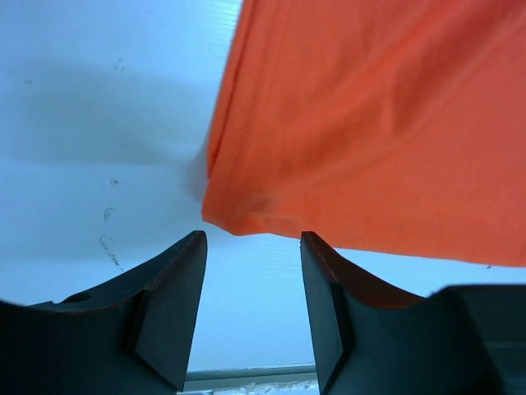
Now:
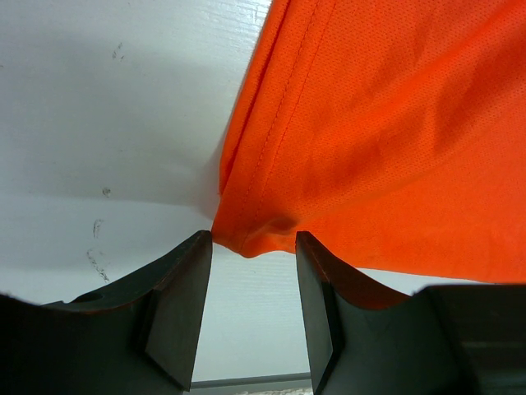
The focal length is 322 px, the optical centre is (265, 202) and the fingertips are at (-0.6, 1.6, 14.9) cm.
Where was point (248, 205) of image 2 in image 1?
[232, 188]
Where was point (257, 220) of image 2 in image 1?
[241, 200]
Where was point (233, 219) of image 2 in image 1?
[219, 200]
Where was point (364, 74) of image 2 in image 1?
[323, 70]
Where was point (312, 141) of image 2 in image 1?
[284, 130]
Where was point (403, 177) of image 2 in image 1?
[368, 157]
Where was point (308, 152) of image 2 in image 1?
[282, 140]
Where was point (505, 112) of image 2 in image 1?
[455, 94]
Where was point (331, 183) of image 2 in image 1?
[304, 166]
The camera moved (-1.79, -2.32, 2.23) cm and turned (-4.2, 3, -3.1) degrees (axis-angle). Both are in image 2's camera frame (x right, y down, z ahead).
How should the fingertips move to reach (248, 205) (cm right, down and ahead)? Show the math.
Same point in image 1: (232, 188)
Lens distortion: small
Corrected for the turn = (232, 188) rotated by (4.2, -3, 3.1) degrees = (216, 162)
Disparity in y = 162 − 205 = -43 px
Pixels from centre = 162 − 202 = -40 px
Depth = (focal length × move down − pixels from centre × move ahead) ÷ disparity = (322 × (-2.32) − (-40) × 2.23) ÷ (-43) = (-747.04 − (-89.2)) ÷ (-43) = -657.84 ÷ (-43) = 15.3 cm
Right of the camera = (x − centre x) × depth ÷ focal length = (248 − 265) × 15.3 ÷ 322 = -0.8 cm
Down from the camera = (y − centre y) × depth ÷ focal length = (205 − 202) × 15.3 ÷ 322 = 0.1 cm
Offset = (right, down, depth) − fingertips = (-0.8, 0.1, 15.3) − (-0.6, 1.6, 14.9) = (-0.2, -1.5, 0.4) cm
Is that point where the fingertips would close? maybe
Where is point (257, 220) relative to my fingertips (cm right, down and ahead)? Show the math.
Same point in image 1: (241, 200)
Lens distortion: small
Corrected for the turn = (241, 200) rotated by (4.2, -3, 3.1) degrees = (225, 175)
Disparity in y = 175 − 220 = -45 px
Pixels from centre = 175 − 202 = -27 px
Depth = (focal length × move down − pixels from centre × move ahead) ÷ disparity = (322 × (-2.32) − (-27) × 2.23) ÷ (-45) = (-747.04 − (-60.21)) ÷ (-45) = -686.83 ÷ (-45) = 15.3 cm
Right of the camera = (x − centre x) × depth ÷ focal length = (257 − 265) × 15.3 ÷ 322 = -0.4 cm
Down from the camera = (y − centre y) × depth ÷ focal length = (220 − 202) × 15.3 ÷ 322 = 0.9 cm
Offset = (right, down, depth) − fingertips = (-0.4, 0.9, 15.3) − (-0.6, 1.6, 14.9) = (0.2, -0.7, 0.4) cm
Is that point where the fingertips would close? maybe
